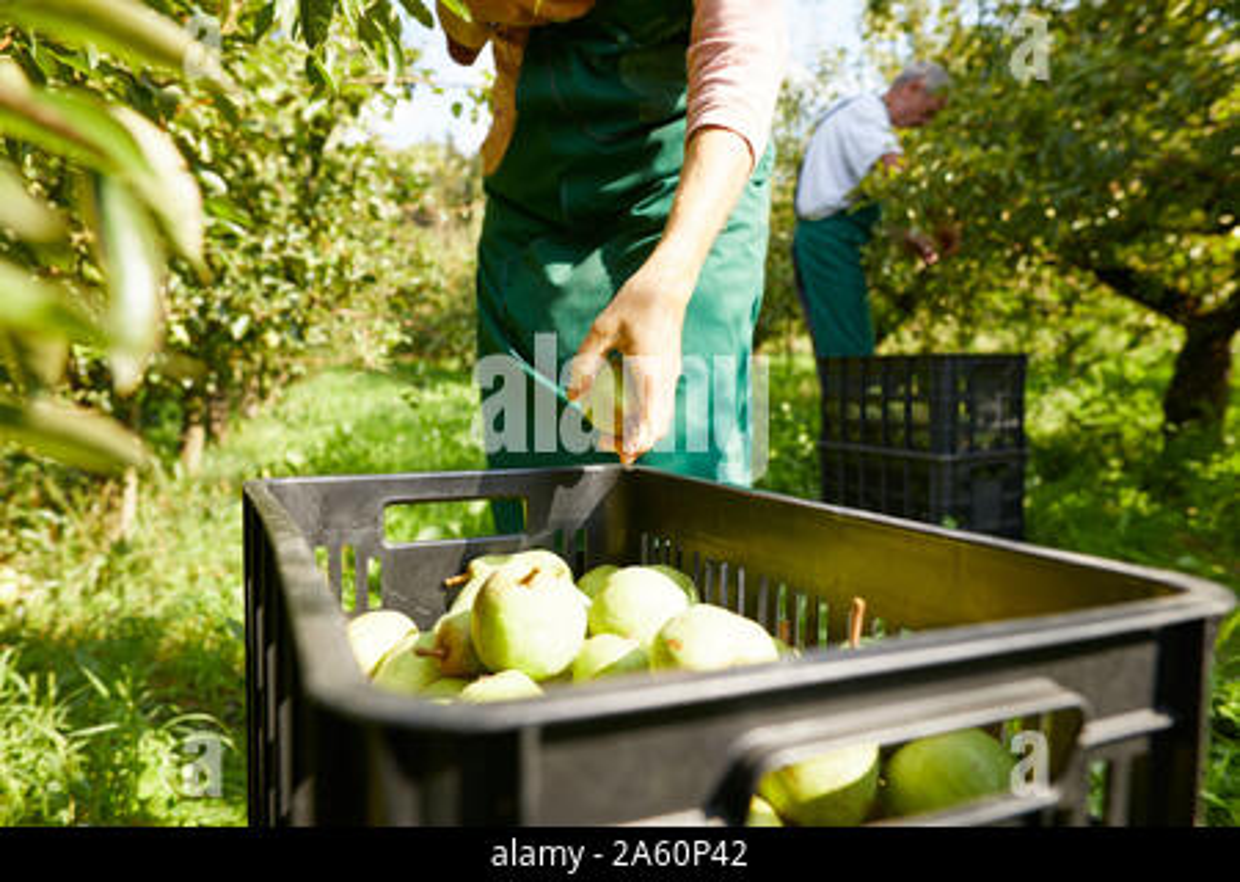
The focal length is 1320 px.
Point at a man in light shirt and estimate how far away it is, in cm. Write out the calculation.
Position in the image: (850, 216)
Opposite edges: (817, 354), (910, 64)
Apparent span = sqrt((910 - 817)**2 + (354 - 64)**2) = 305 px
Actual span ~ 87.6 cm
Distance from the camera = focal length * actual span / apparent span = 1320 * 87.6 / 305 = 379.1 cm
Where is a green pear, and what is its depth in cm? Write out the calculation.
Position in the image: (946, 773)
Opposite edges: (885, 789), (1009, 753)
Apparent span = sqrt((1009 - 885)**2 + (789 - 753)**2) = 129 px
Actual span ~ 8.4 cm
Distance from the camera = focal length * actual span / apparent span = 1320 * 8.4 / 129 = 86.0 cm
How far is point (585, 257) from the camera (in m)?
1.665
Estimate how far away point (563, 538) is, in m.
1.352
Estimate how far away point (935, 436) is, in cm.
276.3
